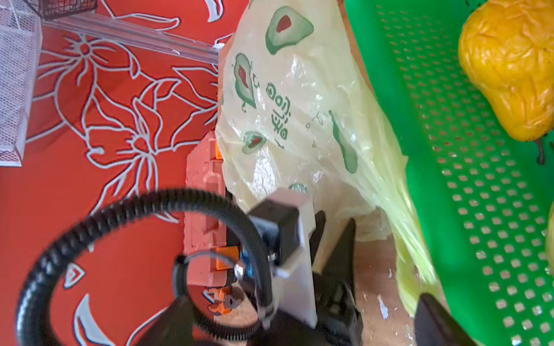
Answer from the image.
<question>Camera-to-pixel (12,28) range?</question>
<answer>53.8 cm</answer>
<question>Camera-to-pixel (204,36) range?</question>
<answer>78.9 cm</answer>
<question>Camera-to-pixel (202,135) range?</question>
<answer>83.0 cm</answer>
<question>Camera-to-pixel (24,259) range?</question>
<answer>64.1 cm</answer>
<question>Camera-to-pixel (211,283) range?</question>
<answer>59.8 cm</answer>
<question>Camera-to-pixel (120,294) range?</question>
<answer>71.1 cm</answer>
<question>Tell me the distance between pixel (202,135) and pixel (120,294).</question>
<answer>36.0 cm</answer>
